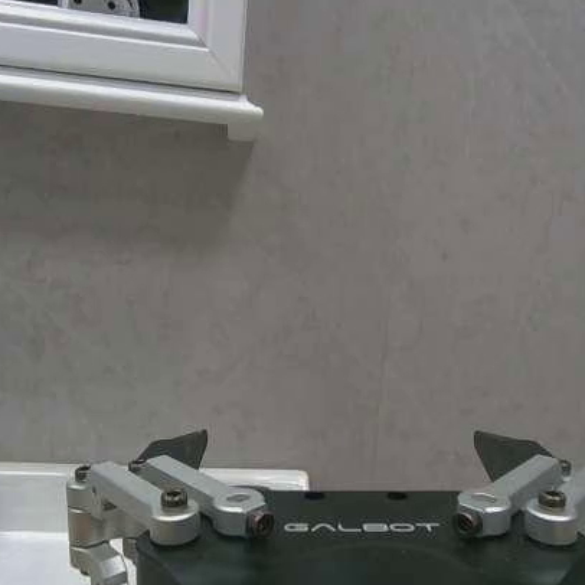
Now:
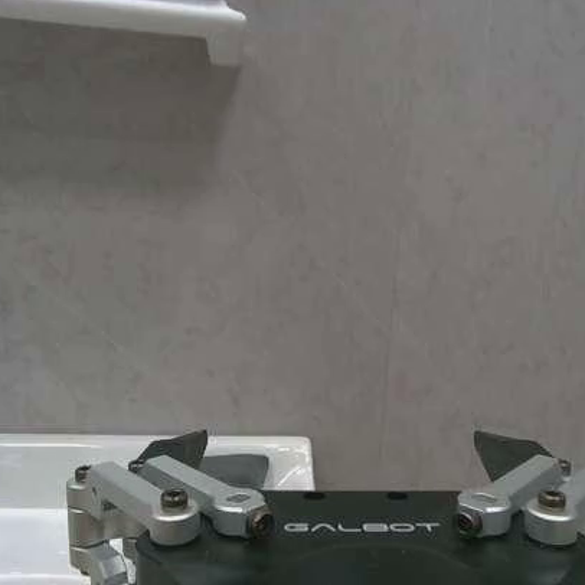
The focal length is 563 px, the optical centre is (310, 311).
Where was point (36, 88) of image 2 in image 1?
[75, 158]
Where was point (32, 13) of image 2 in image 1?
[82, 105]
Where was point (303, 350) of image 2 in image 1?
[302, 392]
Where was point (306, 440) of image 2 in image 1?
[303, 473]
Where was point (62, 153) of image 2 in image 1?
[95, 214]
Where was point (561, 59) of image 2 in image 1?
[534, 140]
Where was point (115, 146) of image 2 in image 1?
[142, 208]
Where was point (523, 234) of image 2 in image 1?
[501, 290]
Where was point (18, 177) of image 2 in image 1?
[54, 234]
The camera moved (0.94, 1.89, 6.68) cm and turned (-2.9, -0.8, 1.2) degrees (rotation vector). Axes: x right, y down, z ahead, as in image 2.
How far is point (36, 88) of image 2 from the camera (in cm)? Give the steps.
Match in image 1: (75, 158)
Lens distortion: small
Without the rotation = (75, 158) rotated by (2.9, 0.8, -1.2) degrees = (77, 133)
Parallax in y = 133 - 88 = 45 px
Pixels from centre = 133 - 311 = -178 px
Depth = (focal length * move down - pixels from centre * move ahead) / parallax = (563 * 1.89 - (-178) * 6.68) / 45 = (1064.07 - (-1189.04)) / 45 = 2253.11 / 45 = 50.1 cm
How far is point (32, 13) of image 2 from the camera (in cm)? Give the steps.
Match in image 1: (82, 105)
Lens distortion: small
Without the rotation = (82, 105) rotated by (2.9, 0.8, -1.2) degrees = (82, 78)
Parallax in y = 78 - 13 = 65 px
Pixels from centre = 78 - 311 = -233 px
Depth = (focal length * move down - pixels from centre * move ahead) / parallax = (563 * 1.89 - (-233) * 6.68) / 65 = (1064.07 - (-1556.44)) / 65 = 2620.51 / 65 = 40.3 cm
